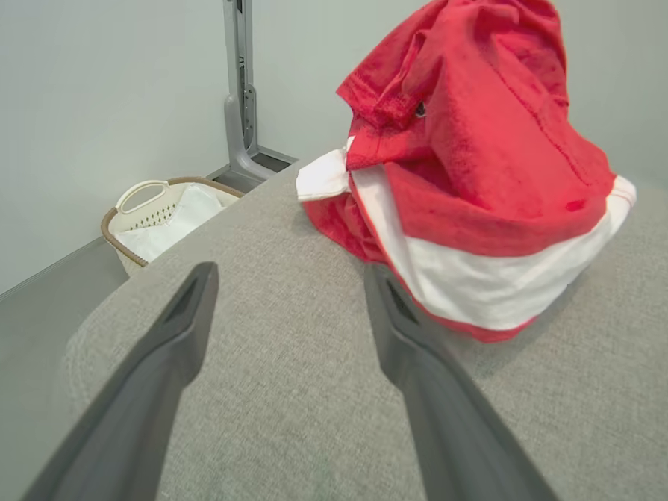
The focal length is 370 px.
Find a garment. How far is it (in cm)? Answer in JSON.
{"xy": [468, 194], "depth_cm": 16.1}
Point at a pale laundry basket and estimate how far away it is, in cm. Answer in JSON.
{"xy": [152, 211], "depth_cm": 69.2}
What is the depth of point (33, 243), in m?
0.564
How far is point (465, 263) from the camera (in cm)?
16.1
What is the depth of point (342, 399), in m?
0.187
